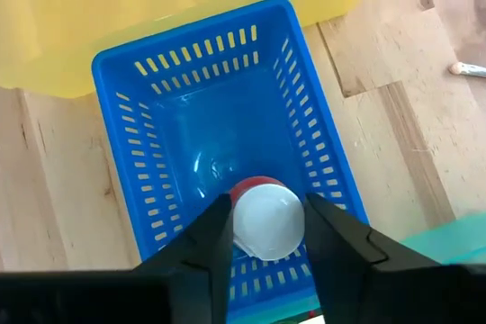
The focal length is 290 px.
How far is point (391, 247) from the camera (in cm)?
6.8
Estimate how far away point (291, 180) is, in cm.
20.2
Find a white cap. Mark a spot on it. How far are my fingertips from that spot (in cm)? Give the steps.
Where the fingertips would meet: at (274, 209), depth ≈ 10.9 cm
White cap: at (268, 211), depth ≈ 10.0 cm
Forward = object depth - fingertip depth = 10.0 - 10.9 = -0.9 cm
Right of the fingertips ≈ -0.3 cm
Down from the fingertips ≈ -0.1 cm
Total distance = √(forward² + right² + down²) = √((-0.9)² + (-0.3)² + (-0.1)²) = 1.0 cm
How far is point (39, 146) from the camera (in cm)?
21.1
